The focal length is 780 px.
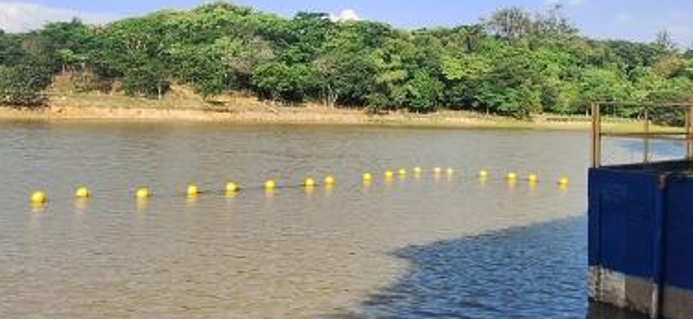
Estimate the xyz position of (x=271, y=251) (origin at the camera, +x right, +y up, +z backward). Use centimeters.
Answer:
(-143, -176, -1538)

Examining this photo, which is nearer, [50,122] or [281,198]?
[281,198]

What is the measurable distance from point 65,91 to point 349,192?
56.4 m

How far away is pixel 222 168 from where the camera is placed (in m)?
30.8

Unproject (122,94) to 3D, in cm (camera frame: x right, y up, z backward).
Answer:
(-2095, 613, -7403)

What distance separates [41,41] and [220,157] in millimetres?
50612

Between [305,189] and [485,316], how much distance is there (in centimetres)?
1527

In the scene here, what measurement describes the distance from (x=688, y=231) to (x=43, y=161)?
26.8 meters

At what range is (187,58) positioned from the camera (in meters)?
76.6

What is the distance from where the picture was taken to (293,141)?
1860 inches

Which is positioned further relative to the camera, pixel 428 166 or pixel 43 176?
pixel 428 166

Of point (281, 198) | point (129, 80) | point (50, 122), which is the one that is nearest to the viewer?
point (281, 198)

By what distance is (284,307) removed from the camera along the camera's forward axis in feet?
37.1

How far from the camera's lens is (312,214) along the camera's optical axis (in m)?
20.4

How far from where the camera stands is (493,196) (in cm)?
2497

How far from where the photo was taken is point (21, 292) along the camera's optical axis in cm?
1200

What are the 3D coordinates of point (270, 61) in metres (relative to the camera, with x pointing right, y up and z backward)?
(-7.72, 9.97, -79.26)

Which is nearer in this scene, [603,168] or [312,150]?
[603,168]

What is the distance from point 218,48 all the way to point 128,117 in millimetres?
15413

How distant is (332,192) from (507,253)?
10300 millimetres

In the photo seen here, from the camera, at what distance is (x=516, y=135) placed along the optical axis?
6066 centimetres

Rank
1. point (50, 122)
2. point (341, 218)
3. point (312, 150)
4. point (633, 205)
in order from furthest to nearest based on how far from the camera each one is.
point (50, 122), point (312, 150), point (341, 218), point (633, 205)

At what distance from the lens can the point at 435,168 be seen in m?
32.9
